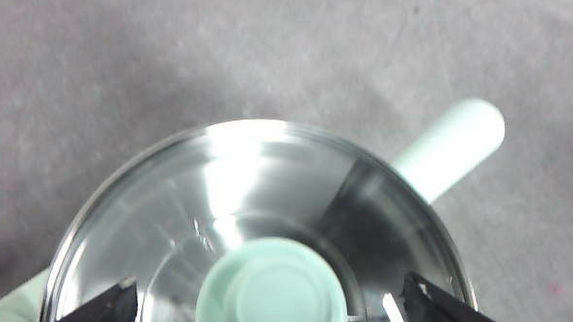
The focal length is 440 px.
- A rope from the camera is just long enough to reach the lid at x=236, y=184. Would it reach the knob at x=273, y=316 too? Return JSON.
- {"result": "yes"}
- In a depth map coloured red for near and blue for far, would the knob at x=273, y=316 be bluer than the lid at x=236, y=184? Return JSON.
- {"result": "no"}
